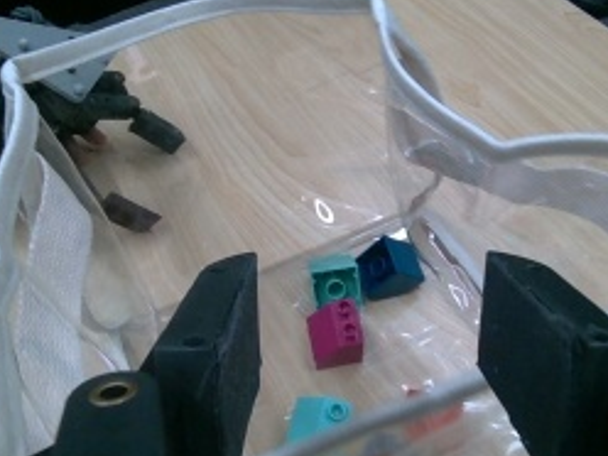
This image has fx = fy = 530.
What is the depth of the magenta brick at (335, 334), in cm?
32.5
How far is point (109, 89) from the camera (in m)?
0.398
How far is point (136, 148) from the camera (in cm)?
44.4
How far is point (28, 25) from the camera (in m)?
0.303
